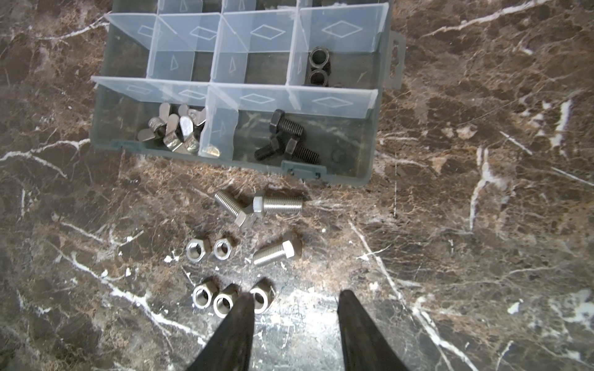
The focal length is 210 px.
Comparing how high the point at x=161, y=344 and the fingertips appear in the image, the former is lower.
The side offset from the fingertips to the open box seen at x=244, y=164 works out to 4.7 cm left.
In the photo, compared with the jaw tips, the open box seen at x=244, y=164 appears higher.
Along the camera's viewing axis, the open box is 18.5 cm out.
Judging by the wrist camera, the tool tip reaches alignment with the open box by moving up.
